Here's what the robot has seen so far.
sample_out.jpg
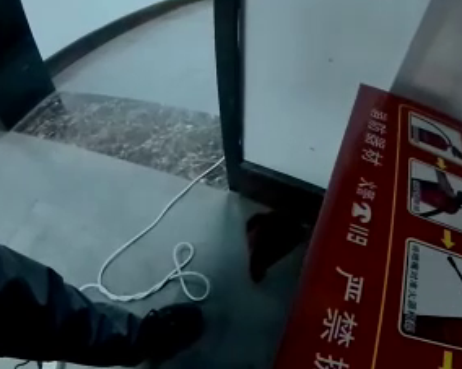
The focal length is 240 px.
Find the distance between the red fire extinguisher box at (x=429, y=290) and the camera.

Roughly 3.7 in.

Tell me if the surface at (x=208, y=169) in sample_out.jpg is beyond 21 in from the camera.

yep

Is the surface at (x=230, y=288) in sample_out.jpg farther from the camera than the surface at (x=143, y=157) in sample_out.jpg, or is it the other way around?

The surface at (x=143, y=157) in sample_out.jpg is more distant.

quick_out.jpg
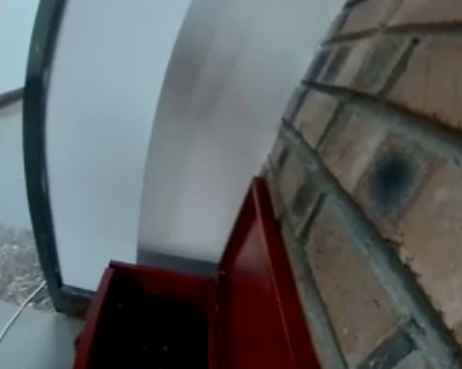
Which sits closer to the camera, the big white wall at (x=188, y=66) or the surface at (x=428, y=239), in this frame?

The surface at (x=428, y=239) is closer.

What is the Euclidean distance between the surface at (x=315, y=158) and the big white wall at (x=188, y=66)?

Roughly 9.5 in in a straight line.

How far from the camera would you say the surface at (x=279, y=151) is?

Its depth is about 13.7 in.

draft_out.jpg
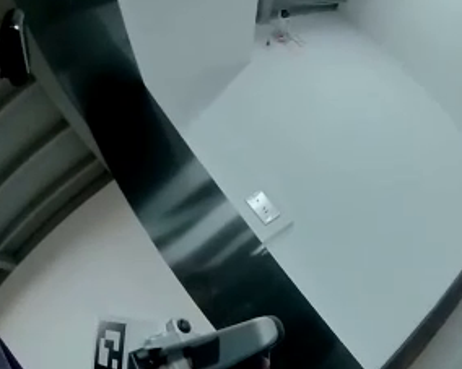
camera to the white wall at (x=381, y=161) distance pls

Estimated at 72.4 in.

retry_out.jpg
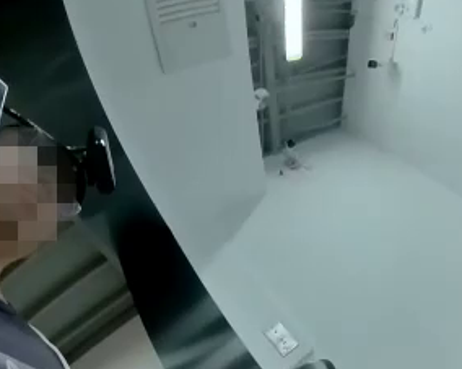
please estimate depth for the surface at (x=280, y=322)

The surface at (x=280, y=322) sits about 56.8 in away.

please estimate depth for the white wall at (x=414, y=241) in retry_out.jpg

That's 66.5 in.

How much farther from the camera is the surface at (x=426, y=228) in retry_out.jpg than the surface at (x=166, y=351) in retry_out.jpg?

It's 21.6 in farther away.

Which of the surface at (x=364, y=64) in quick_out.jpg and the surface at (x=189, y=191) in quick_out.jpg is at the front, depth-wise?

Should be the surface at (x=364, y=64) in quick_out.jpg.

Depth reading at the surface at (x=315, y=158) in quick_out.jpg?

Depth: 8.7 in.

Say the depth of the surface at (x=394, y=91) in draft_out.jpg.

Close to 89.6 in.

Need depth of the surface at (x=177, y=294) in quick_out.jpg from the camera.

The camera is 16.6 in from the surface at (x=177, y=294) in quick_out.jpg.

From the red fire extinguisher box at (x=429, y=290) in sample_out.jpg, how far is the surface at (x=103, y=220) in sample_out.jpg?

About 39.9 in apart.

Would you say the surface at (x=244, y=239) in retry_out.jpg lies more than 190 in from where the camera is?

nope

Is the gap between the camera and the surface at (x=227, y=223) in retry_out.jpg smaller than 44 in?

nope

